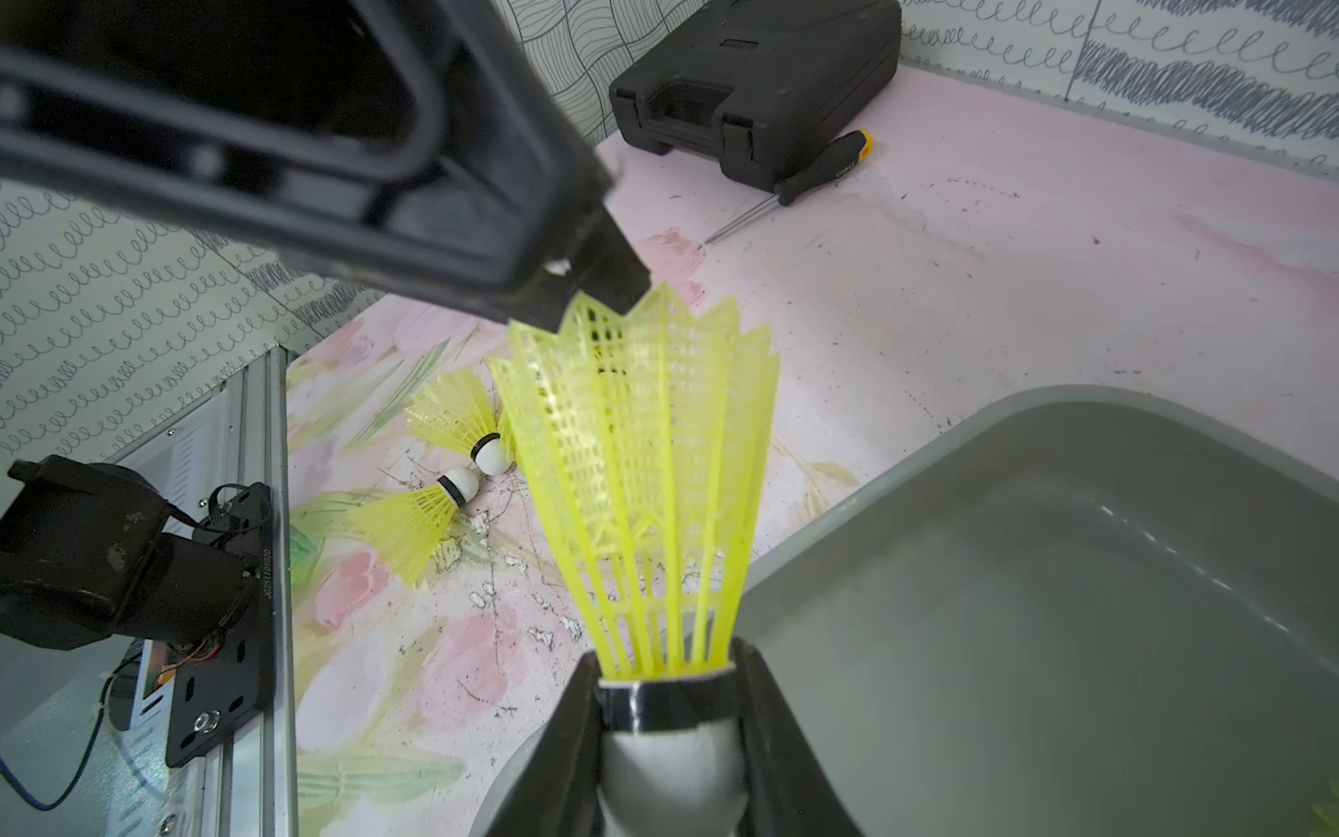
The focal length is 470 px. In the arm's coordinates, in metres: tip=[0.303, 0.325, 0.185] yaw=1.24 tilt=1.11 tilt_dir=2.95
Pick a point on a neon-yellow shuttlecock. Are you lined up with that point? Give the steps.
Neon-yellow shuttlecock: at (671, 533)
Going straight down, the gripper lands at: (666, 676)
Error right in the image ≈ 0.009 m
Error up in the image ≈ 0.016 m
Image right, in the arm's axes = (cos(yaw), sin(yaw)) = (cos(1.24), sin(1.24)) = (0.325, 0.946)
Image up, in the arm's axes = (-sin(yaw), cos(yaw)) = (-0.946, 0.325)
Move = error right × image right + error up × image up = 0.009 × (0.325, 0.946) + 0.016 × (-0.946, 0.325) = (-0.012, 0.014) m
Goal = tip + move = (0.303, 0.325) + (-0.012, 0.014) = (0.291, 0.339) m
Length of the move = √((-0.012)² + 0.014²) = 0.018 m
Lined up (within 0.02 m)? 0.018 < 0.02, so yes
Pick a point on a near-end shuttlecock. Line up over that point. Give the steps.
Near-end shuttlecock: at (453, 423)
Going straight down, the gripper lands at: (666, 676)
Error right in the image ≈ -0.201 m
Error up in the image ≈ 0.183 m
Image right, in the arm's axes = (cos(yaw), sin(yaw)) = (cos(1.24), sin(1.24)) = (0.325, 0.946)
Image up, in the arm's axes = (-sin(yaw), cos(yaw)) = (-0.946, 0.325)
Move = error right × image right + error up × image up = -0.201 × (0.325, 0.946) + 0.183 × (-0.946, 0.325) = (-0.238, -0.131) m
Goal = tip + move = (0.303, 0.325) + (-0.238, -0.131) = (0.065, 0.194) m
Length of the move = √((-0.238)² + (-0.131)²) = 0.272 m
Lined up already (within 0.02 m)? 0.272 ≥ 0.02, so no
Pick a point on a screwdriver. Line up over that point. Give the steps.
Screwdriver: at (848, 149)
Going straight down, the gripper lands at: (666, 676)
Error right in the image ≈ 0.122 m
Error up in the image ≈ 0.383 m
Image right, in the arm's axes = (cos(yaw), sin(yaw)) = (cos(1.24), sin(1.24)) = (0.325, 0.946)
Image up, in the arm's axes = (-sin(yaw), cos(yaw)) = (-0.946, 0.325)
Move = error right × image right + error up × image up = 0.122 × (0.325, 0.946) + 0.383 × (-0.946, 0.325) = (-0.323, 0.240) m
Goal = tip + move = (0.303, 0.325) + (-0.323, 0.240) = (-0.020, 0.565) m
Length of the move = √((-0.323)² + 0.240²) = 0.402 m
Lined up already (within 0.02 m)? 0.402 ≥ 0.02, so no
